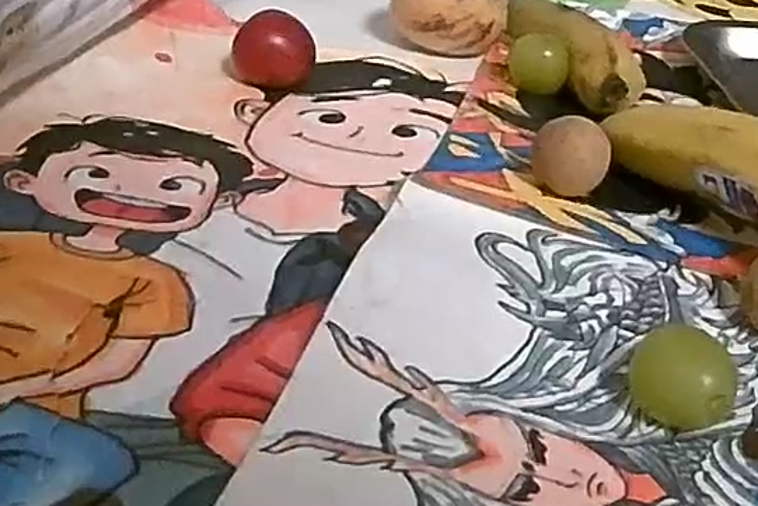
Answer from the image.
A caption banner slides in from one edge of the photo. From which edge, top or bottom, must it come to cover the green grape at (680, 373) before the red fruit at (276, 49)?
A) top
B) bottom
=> B)
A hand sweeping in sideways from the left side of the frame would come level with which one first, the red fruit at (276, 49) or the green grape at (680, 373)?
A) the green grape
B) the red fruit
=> B)
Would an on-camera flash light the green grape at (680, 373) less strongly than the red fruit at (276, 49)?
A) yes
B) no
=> B)
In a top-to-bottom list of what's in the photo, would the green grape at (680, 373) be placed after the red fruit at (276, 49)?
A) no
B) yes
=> B)
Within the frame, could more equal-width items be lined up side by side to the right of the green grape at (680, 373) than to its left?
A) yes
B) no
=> B)
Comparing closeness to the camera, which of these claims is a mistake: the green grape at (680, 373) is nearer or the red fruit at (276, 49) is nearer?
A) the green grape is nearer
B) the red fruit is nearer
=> B)
